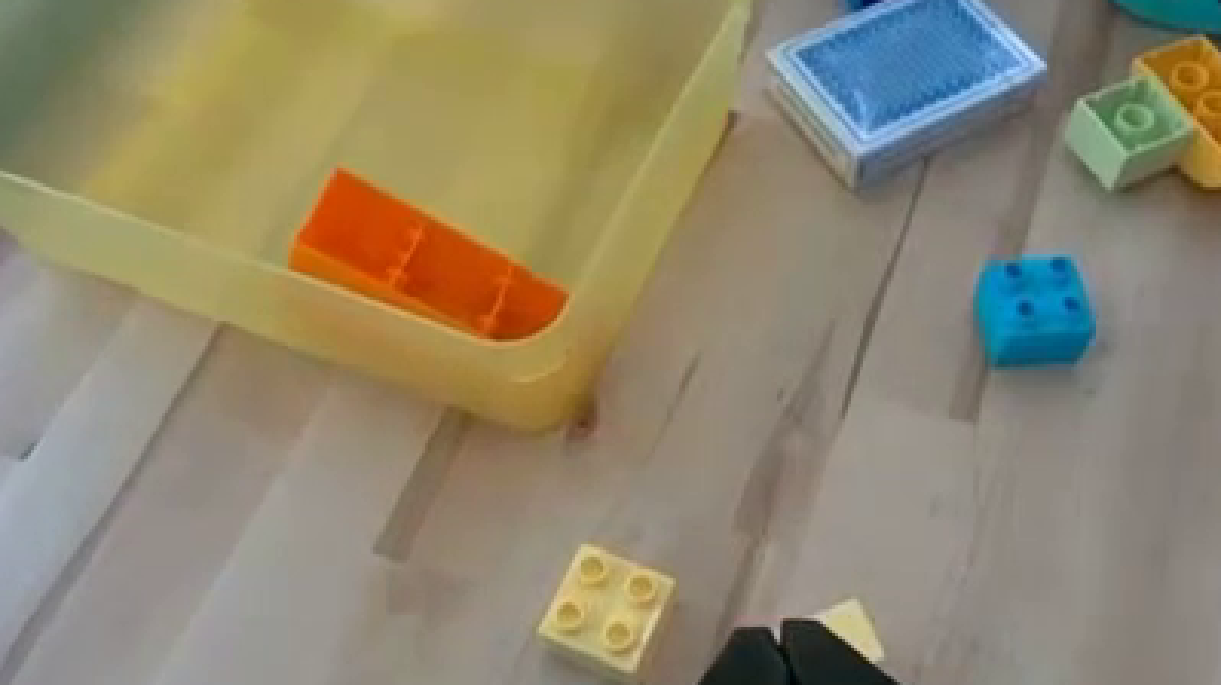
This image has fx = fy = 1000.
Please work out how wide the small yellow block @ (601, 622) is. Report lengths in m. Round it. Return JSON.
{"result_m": 0.03}
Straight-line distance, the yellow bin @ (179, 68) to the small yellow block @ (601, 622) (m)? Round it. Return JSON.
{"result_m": 0.32}
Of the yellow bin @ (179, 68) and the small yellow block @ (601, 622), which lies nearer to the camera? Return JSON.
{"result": "small yellow block"}
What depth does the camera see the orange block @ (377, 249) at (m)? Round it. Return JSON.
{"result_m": 0.31}
